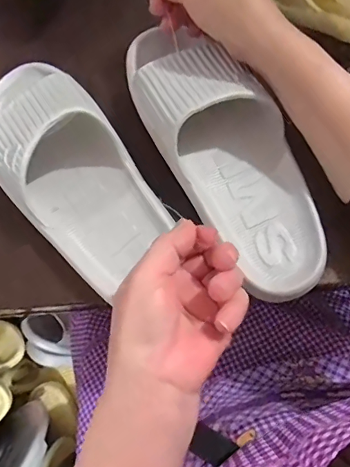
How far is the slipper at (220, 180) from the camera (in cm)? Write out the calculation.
Opposite edges: (152, 28), (309, 291)
Real size parallel to the image plane ≈ 25.3 cm
Size in pixels = √((309 - 152)² + (291 - 28)²) = 306 px
Focal length ≈ 440 px
Distance from the camera = focal length × real size / size in pixels = 440 × 25.3 / 306 = 36.4 cm
